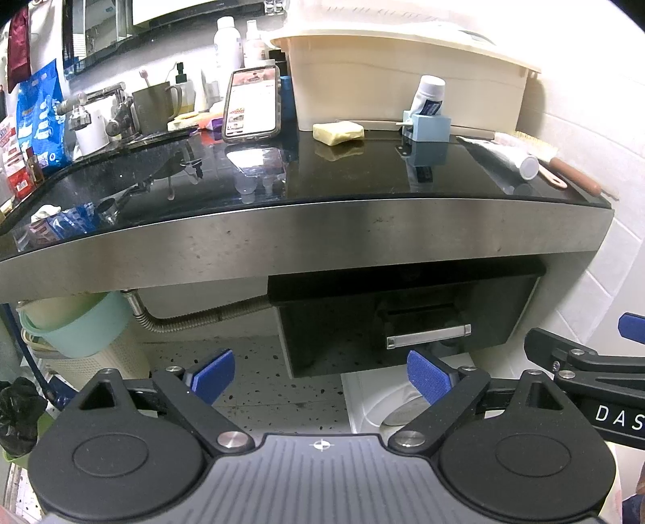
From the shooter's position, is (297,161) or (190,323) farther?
(190,323)

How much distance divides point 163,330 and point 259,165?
1.798 feet

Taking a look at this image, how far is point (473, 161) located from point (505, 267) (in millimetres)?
205

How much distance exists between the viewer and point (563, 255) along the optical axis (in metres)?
0.383

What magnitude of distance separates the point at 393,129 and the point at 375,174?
0.188 meters

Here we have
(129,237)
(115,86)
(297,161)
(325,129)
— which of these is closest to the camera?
(129,237)

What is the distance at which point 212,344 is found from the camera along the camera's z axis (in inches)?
42.94

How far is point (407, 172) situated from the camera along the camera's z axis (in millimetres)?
273

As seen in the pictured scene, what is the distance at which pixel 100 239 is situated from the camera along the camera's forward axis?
223 mm

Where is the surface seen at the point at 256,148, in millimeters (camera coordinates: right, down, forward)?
(-84, -166, 347)

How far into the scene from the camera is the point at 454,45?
0.925ft

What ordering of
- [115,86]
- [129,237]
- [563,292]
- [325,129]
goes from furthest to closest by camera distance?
[115,86]
[563,292]
[325,129]
[129,237]

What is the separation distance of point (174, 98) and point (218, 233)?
0.536 m

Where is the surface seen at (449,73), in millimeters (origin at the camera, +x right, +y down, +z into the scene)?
(183, -299, 332)

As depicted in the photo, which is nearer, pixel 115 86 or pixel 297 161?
pixel 297 161

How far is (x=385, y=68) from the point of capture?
331 millimetres

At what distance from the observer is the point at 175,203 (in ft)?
0.801

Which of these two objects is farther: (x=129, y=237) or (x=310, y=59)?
(x=310, y=59)

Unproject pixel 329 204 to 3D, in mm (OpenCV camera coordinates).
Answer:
(5, -60, 234)

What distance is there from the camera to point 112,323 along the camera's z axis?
22.92 inches

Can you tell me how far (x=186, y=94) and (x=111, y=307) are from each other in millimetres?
520

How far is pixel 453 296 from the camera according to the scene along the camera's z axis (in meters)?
0.421

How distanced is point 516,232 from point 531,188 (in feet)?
0.181
